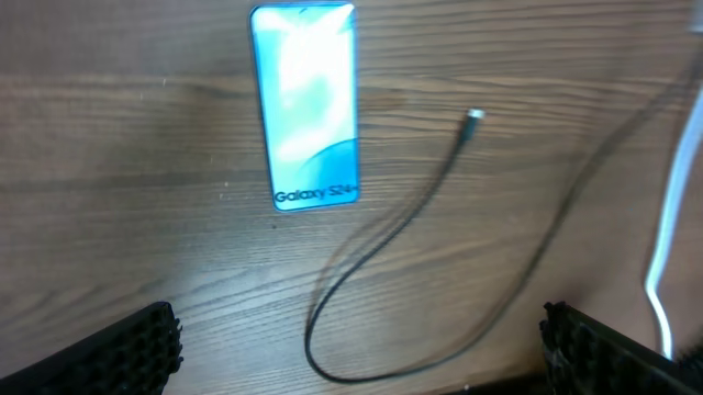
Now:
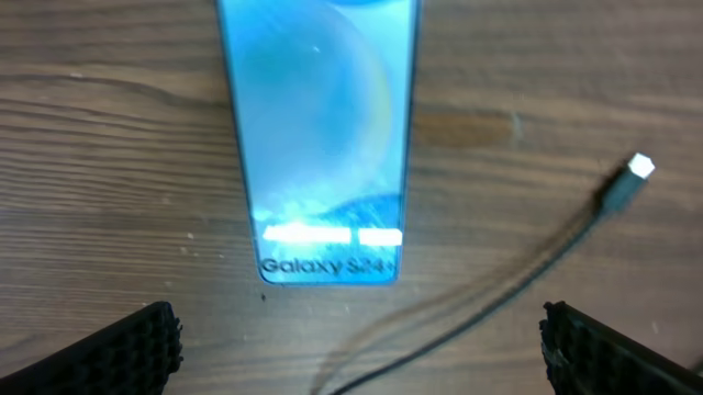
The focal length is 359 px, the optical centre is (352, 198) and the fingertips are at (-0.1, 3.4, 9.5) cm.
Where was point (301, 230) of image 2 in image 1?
[300, 169]
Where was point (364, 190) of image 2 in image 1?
[335, 138]
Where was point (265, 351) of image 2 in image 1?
[276, 275]
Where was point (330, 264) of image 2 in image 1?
[318, 191]
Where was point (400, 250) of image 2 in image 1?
[359, 177]
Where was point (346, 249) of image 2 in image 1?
[327, 179]
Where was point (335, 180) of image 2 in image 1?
[319, 133]
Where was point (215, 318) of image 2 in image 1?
[240, 250]
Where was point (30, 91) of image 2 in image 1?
[133, 93]
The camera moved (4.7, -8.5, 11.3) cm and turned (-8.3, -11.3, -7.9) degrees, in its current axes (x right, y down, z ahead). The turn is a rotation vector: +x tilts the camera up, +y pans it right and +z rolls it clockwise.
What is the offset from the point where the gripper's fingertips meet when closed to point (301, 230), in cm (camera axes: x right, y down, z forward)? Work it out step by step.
In image 1: (300, 169)
Lens distortion: small
Corrected for the turn = (300, 169) rotated by (8.3, 11.3, 7.9) degrees = (379, 114)
Parallax in y = 114 - 230 = -116 px
Pixels from centre = 114 - 198 = -84 px
Depth = (focal length * move down - pixels from centre * move ahead) / parallax = (359 * (-8.5) - (-84) * 11.3) / (-116) = (-3051.5 - (-949.2)) / (-116) = -2102.3 / (-116) = 18.1 cm
Right of the camera = (x - centre x) * depth / focal length = (301 - 352) * 18.1 / 359 = -2.6 cm
Down from the camera = (y - centre y) * depth / focal length = (230 - 198) * 18.1 / 359 = 1.6 cm
Offset = (right, down, depth) - fingertips = (-2.6, 1.6, 18.1) - (-0.1, 3.4, 9.5) = (-2.5, -1.8, 8.6) cm
Between the fingers? no
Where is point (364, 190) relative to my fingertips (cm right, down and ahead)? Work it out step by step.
In image 1: (335, 138)
Lens distortion: small
Corrected for the turn = (335, 138) rotated by (8.3, 11.3, 7.9) degrees = (419, 85)
Parallax in y = 85 - 190 = -105 px
Pixels from centre = 85 - 198 = -113 px
Depth = (focal length * move down - pixels from centre * move ahead) / parallax = (359 * (-8.5) - (-113) * 11.3) / (-105) = (-3051.5 - (-1276.9)) / (-105) = -1774.6 / (-105) = 16.9 cm
Right of the camera = (x - centre x) * depth / focal length = (364 - 352) * 16.9 / 359 = 0.6 cm
Down from the camera = (y - centre y) * depth / focal length = (190 - 198) * 16.9 / 359 = -0.4 cm
Offset = (right, down, depth) - fingertips = (0.6, -0.4, 16.9) - (-0.1, 3.4, 9.5) = (0.7, -3.8, 7.4) cm
Between the fingers? no
